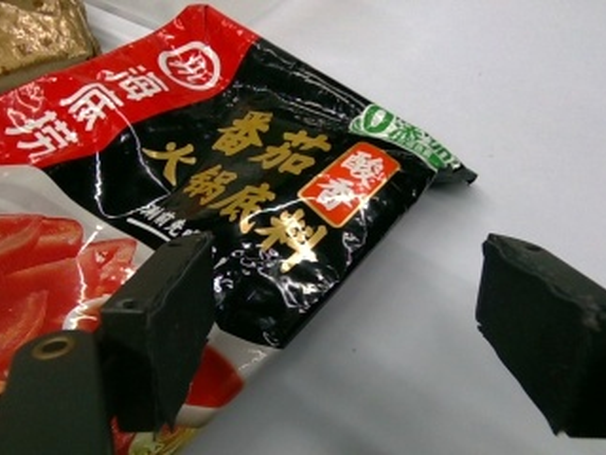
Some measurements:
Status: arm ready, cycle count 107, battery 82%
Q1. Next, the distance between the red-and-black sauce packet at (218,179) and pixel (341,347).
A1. 6.9cm

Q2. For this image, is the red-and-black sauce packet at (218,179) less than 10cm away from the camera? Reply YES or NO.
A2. NO

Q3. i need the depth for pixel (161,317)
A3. 6.6cm

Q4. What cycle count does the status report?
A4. 107 cycles

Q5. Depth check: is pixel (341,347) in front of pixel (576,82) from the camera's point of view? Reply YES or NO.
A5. YES

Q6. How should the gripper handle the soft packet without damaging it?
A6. Close the jaws gently around it and avoid squeezing hard, since the soft packaging could burst or tear.

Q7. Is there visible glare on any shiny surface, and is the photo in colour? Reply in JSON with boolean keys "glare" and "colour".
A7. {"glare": true, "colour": true}

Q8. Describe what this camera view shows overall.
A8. A shiny printed food packet with Chinese writing and a picture of cut tomatoes lies on a pale surface. Dark gripper fingers come in from the lower left and the right, and part of a gold-brown object shows in the top left corner.

